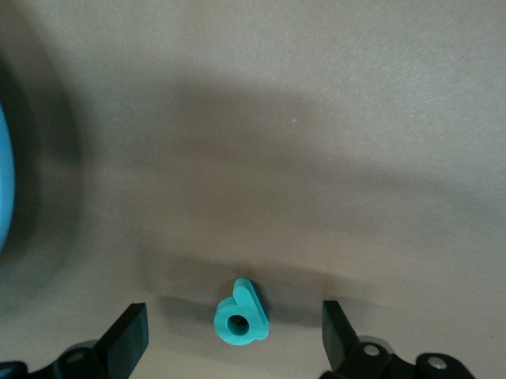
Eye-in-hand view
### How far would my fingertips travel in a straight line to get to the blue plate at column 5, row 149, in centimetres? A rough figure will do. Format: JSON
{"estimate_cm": 12}

